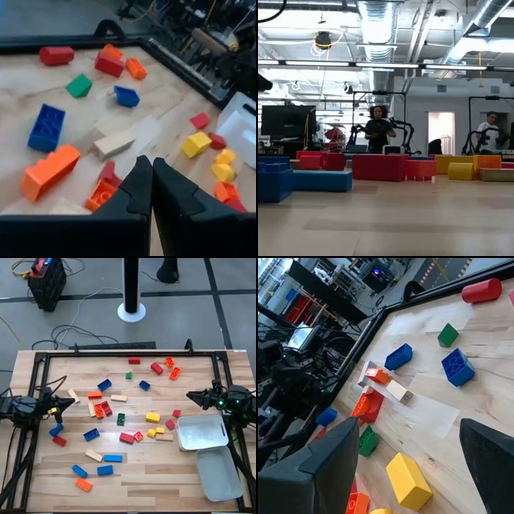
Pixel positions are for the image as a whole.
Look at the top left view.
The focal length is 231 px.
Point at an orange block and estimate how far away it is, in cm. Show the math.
Location: (50, 171)
Endpoints: (22, 193), (74, 147)
Size in pixels = √((74 - 22)² + (193 - 147)²) = 69 px
True size ≈ 7.0 cm
Depth = focal length × true size / size in pixels = 231 × 7.0 / 69 = 23.4 cm
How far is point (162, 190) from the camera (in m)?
0.080
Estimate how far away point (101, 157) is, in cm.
31.1
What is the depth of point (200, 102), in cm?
67.2
